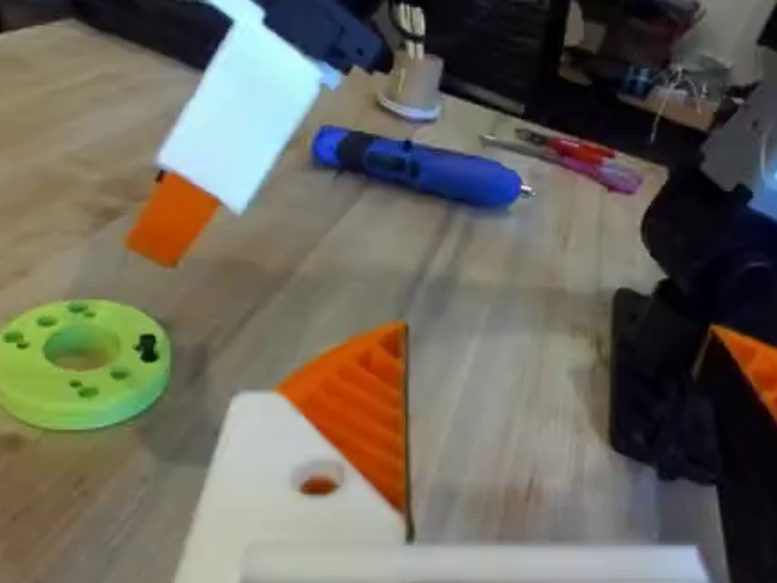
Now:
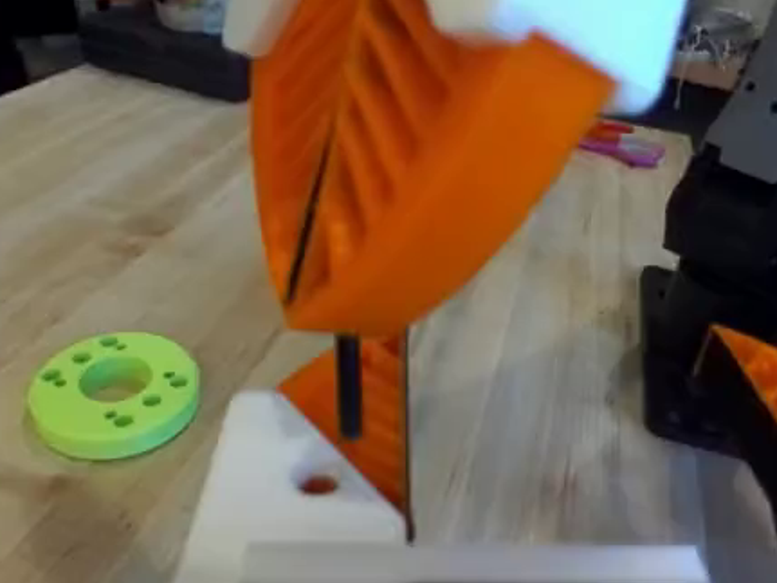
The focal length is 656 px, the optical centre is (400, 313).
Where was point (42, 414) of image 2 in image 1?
[0, 375]
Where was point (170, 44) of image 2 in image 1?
[165, 9]
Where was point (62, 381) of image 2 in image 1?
[25, 344]
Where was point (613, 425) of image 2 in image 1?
[579, 439]
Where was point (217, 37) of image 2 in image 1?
[212, 7]
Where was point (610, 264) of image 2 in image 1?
[585, 283]
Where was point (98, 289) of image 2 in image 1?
[69, 249]
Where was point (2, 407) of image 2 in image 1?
out of view
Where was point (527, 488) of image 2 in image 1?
[491, 493]
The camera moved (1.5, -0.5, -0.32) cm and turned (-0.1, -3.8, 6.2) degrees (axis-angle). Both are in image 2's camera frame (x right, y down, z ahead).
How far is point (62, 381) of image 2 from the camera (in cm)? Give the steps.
Match in image 1: (25, 344)
Lens distortion: small
With the camera's turn undone = (25, 344) rotated by (0.1, 3.8, -6.2) degrees = (86, 378)
Shift in x = 86 - 62 = 24 px
Pixels from centre = 86 - 400 = -314 px
Depth = (focal length * move right - pixels from centre * move ahead) / shift = (656 * 1.5 - (-314) * (-0.32)) / 24 = (984 - 100.48) / 24 = 883.52 / 24 = 36.8 cm
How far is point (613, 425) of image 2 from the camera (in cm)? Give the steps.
Match in image 1: (579, 439)
Lens distortion: small
With the camera's turn undone = (579, 439) rotated by (0.1, 3.8, -6.2) degrees = (639, 418)
Shift in x = 639 - 613 = 26 px
Pixels from centre = 639 - 400 = 239 px
Depth = (focal length * move right - pixels from centre * move ahead) / shift = (656 * 1.5 - 239 * (-0.32)) / 26 = (984 - (-76.48)) / 26 = 1060.48 / 26 = 40.8 cm
